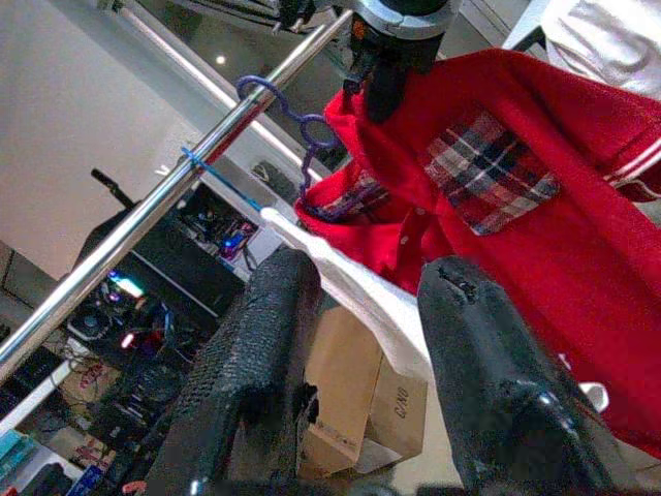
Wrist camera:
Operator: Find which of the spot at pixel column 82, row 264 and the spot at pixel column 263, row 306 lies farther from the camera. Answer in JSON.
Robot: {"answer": "spot at pixel column 82, row 264"}
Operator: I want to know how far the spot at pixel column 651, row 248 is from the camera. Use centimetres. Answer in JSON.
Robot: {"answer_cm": 28.7}
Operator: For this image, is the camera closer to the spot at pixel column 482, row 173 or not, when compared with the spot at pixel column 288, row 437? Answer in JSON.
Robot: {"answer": false}
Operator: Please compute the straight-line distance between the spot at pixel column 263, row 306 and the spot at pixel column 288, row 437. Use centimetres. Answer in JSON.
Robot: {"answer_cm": 2.1}
